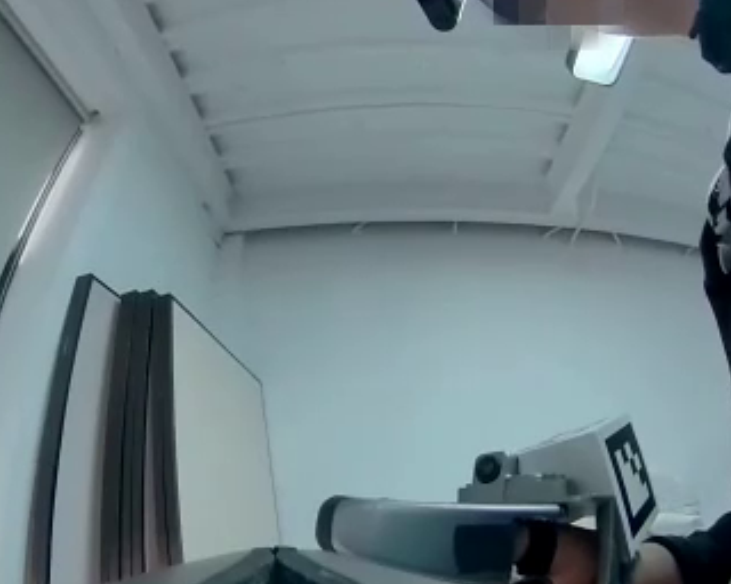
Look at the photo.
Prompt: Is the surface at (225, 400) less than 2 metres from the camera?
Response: Yes

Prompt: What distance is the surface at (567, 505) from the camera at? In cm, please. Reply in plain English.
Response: The surface at (567, 505) has a depth from the camera of 13.6 centimetres.

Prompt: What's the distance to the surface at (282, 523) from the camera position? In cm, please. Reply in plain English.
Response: The surface at (282, 523) sits 129.2 centimetres from the camera.

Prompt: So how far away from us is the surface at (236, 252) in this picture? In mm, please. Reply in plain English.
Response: In this image, the depth of the surface at (236, 252) is roughly 2082 millimetres.

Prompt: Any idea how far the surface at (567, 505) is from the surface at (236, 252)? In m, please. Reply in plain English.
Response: The direct distance between the surface at (567, 505) and the surface at (236, 252) works out to 2.165 metres.

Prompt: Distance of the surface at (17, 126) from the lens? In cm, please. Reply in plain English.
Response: Measured from the camera, the surface at (17, 126) is 79.3 centimetres away.

